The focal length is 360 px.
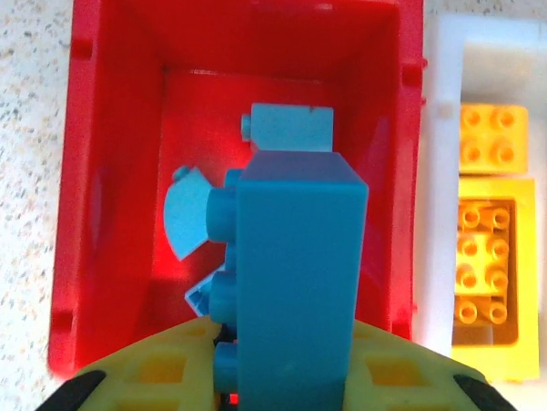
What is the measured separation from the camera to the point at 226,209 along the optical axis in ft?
0.189

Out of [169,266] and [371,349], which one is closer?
[371,349]

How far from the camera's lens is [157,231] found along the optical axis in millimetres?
189

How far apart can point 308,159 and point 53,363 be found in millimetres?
110

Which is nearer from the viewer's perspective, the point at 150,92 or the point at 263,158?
the point at 263,158

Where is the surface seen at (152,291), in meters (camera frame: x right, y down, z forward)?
(-0.064, 0.045, 0.187)

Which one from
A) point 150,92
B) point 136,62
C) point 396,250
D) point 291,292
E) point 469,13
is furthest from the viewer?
point 469,13

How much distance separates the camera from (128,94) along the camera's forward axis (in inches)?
5.58

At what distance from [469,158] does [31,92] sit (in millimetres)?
227

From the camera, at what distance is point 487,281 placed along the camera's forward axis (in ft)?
0.587

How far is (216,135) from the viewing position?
0.631 feet

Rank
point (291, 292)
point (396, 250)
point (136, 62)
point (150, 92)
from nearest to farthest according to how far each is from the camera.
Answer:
point (291, 292)
point (396, 250)
point (136, 62)
point (150, 92)

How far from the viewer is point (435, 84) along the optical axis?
124 mm

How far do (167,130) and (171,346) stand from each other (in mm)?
142

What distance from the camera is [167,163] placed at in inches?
7.48

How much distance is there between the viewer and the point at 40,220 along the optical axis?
19.0 centimetres

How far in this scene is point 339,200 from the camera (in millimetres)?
50

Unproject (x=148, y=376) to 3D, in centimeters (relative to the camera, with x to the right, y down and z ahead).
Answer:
(-2.2, 3.0, 6.1)

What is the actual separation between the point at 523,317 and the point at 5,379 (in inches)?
10.55

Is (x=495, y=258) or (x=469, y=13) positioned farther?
(x=469, y=13)

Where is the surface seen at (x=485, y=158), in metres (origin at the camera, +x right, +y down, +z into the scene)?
(0.098, -0.022, 0.163)

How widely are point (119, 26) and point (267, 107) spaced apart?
6.7 centimetres

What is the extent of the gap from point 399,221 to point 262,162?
7.7 cm
